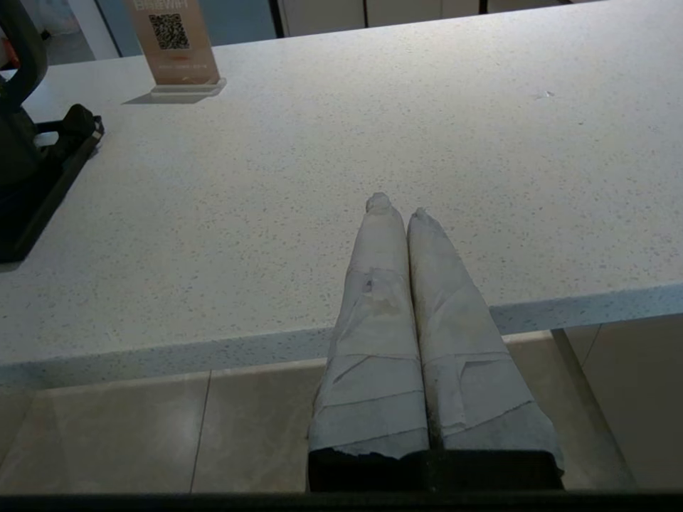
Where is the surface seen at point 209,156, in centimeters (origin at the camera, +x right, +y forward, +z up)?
(-14.5, 51.4, 11.0)

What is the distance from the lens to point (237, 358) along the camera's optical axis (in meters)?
0.340

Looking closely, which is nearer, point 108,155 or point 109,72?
point 108,155

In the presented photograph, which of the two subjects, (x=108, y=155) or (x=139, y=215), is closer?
(x=139, y=215)

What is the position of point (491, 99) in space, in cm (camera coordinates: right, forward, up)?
(17.7, 53.0, 18.4)

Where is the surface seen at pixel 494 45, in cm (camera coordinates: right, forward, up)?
(22.0, 64.5, 30.3)

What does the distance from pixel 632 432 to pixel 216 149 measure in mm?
1011

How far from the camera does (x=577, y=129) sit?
1.526 ft

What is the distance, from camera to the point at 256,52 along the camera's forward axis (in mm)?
724

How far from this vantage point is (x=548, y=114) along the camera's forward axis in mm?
492

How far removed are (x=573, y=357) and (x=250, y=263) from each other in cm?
118.6

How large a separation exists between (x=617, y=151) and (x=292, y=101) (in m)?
0.378

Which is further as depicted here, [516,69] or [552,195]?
[516,69]

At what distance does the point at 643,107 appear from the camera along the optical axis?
1.582 feet

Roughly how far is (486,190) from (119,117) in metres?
0.482

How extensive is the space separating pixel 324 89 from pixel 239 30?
4.696 ft

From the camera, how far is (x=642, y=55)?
57.1cm

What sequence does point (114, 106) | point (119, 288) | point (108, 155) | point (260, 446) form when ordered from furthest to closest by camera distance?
point (260, 446), point (114, 106), point (108, 155), point (119, 288)

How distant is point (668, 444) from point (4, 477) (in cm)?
158.2

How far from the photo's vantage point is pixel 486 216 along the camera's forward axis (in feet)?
1.267

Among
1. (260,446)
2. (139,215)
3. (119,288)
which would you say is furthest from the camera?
(260,446)

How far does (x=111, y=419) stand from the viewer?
1335mm

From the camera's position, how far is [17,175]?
466 millimetres
